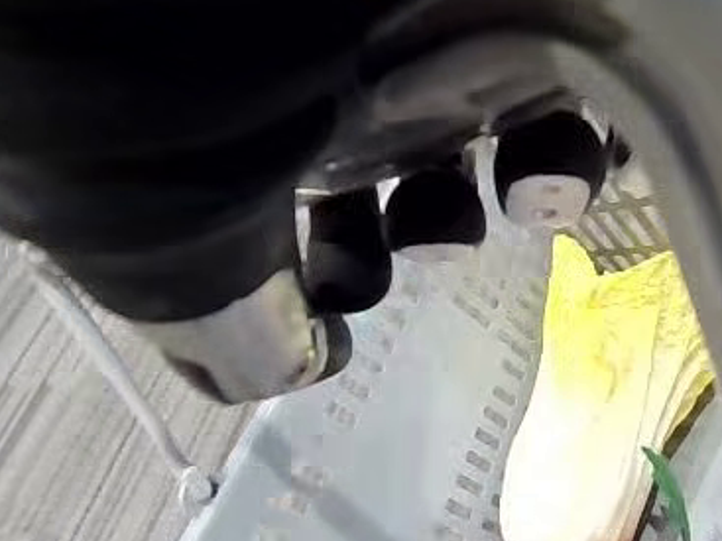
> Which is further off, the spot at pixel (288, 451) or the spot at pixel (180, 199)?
spot at pixel (288, 451)
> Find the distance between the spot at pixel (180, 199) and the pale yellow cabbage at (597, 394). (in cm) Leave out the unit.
29.3
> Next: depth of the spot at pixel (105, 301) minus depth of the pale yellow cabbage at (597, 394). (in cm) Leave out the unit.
-22.6
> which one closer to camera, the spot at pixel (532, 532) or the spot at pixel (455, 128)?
spot at pixel (455, 128)
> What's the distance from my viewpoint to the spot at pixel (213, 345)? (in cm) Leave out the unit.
9.3
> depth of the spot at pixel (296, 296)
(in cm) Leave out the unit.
9.6
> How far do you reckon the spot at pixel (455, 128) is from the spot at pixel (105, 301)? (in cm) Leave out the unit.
5.3
